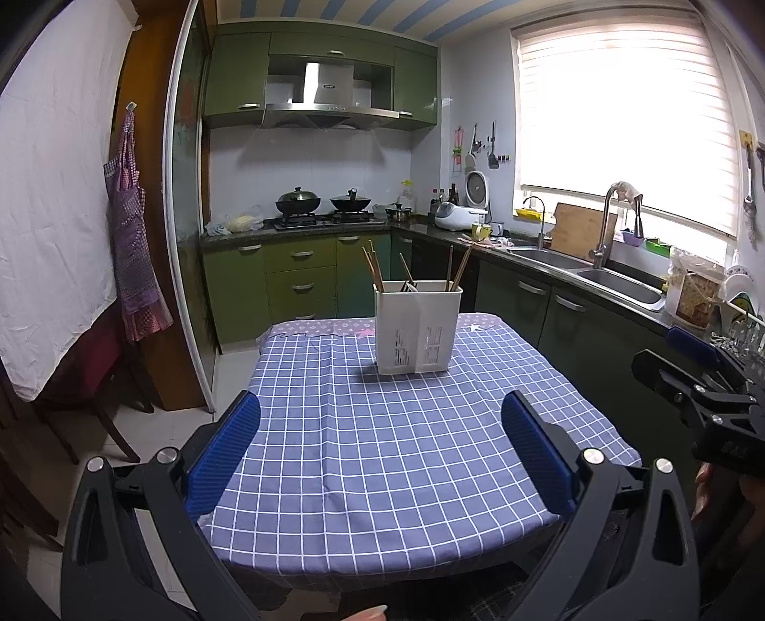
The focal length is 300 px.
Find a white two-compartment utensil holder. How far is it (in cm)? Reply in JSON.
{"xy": [415, 326], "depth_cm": 48.6}
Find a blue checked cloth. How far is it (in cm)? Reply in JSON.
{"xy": [367, 479], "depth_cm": 31.4}
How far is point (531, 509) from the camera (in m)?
0.254
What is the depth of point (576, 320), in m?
0.843
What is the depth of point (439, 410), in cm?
43.6
